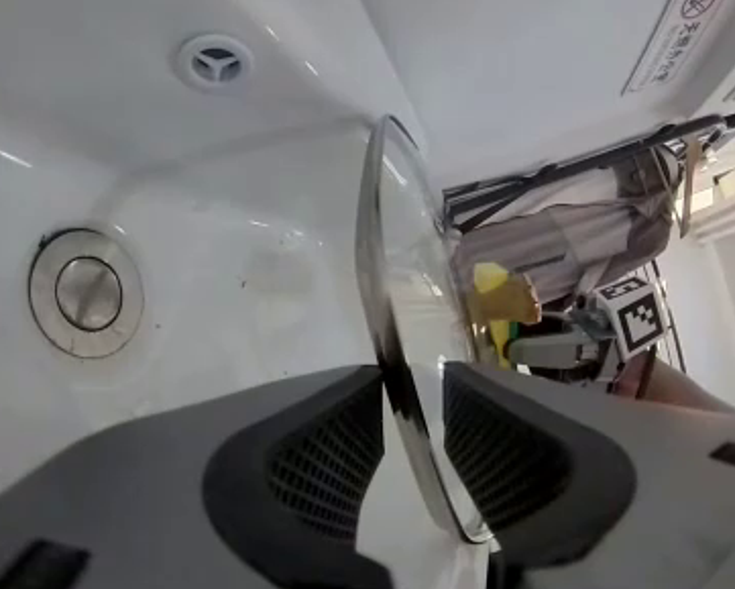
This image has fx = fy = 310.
For this image, determine the depth of pixel (286, 70). Around 10.6 cm.
Depth to pixel (159, 47), please. Around 7.9 cm.
hey which is further back, pixel (227, 296) or pixel (681, 327) Pixel (681, 327).
